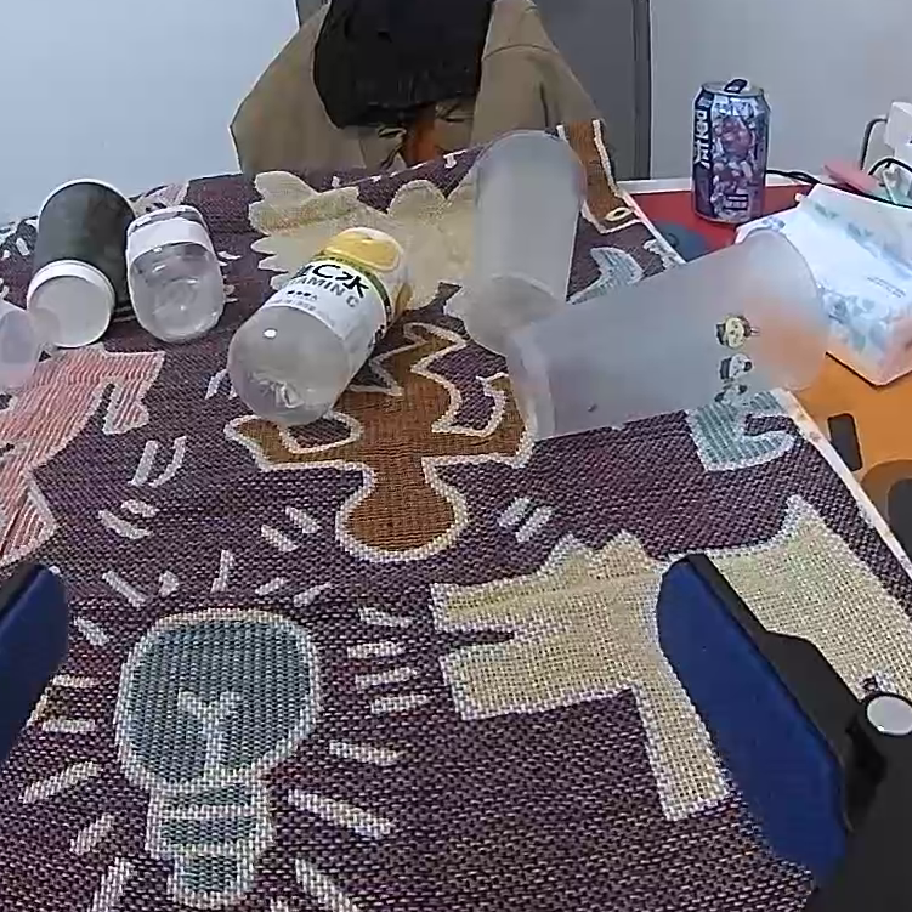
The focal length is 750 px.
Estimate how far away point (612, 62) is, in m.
1.797
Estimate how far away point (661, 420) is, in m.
0.365
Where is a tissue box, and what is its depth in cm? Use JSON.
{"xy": [889, 301], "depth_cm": 34.5}
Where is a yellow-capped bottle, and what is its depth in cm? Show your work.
Location: (309, 340)
Edges: (275, 290), (367, 356)
Size in the image = sqrt((367 - 275)^2 + (356 - 290)^2) = 113 px
Actual size ≈ 6.0 cm
Depth = focal length * actual size / size in the image = 750 * 6.0 / 113 = 39.8 cm
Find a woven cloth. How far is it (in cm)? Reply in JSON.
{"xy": [362, 789], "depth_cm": 21.9}
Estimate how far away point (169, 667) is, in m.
0.271
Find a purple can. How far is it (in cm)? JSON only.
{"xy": [734, 115], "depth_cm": 52.0}
